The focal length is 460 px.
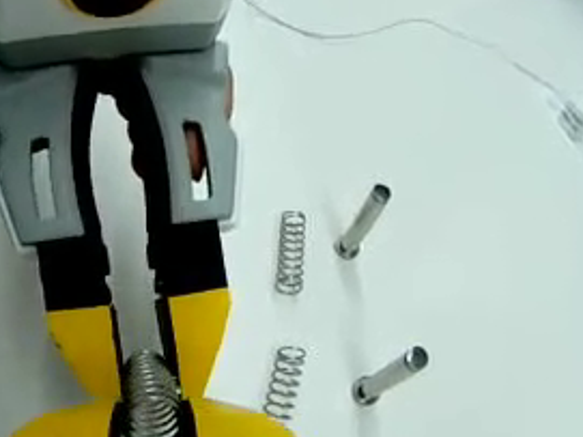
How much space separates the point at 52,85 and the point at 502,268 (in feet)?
1.057

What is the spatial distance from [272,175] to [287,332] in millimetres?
115

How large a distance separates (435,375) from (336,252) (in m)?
0.102

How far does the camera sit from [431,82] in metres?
0.448

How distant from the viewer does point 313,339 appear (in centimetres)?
25.4

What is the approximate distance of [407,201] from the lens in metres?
0.336

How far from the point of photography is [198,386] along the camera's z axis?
0.140 metres

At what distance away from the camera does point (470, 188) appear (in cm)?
36.6

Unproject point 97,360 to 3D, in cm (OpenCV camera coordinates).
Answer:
(-5.8, 4.6, 12.8)

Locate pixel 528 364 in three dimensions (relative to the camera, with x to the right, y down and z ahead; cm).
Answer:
(17.5, 10.1, 28.1)

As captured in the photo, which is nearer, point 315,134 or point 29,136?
point 29,136

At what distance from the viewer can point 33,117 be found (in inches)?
4.87

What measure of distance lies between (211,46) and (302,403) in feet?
0.593

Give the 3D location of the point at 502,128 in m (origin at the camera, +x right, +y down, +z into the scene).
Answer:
(0.228, -0.087, 0.437)

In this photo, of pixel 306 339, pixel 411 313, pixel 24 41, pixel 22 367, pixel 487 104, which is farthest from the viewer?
pixel 487 104

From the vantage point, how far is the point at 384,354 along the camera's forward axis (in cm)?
26.0

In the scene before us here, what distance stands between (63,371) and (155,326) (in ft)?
0.182

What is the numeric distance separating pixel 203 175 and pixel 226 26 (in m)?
0.316

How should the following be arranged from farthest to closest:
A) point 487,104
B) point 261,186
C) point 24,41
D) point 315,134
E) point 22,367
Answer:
1. point 487,104
2. point 315,134
3. point 261,186
4. point 22,367
5. point 24,41

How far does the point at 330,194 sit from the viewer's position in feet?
1.050

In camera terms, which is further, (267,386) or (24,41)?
(267,386)

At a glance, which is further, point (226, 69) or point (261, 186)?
point (261, 186)

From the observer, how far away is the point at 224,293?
0.145 metres
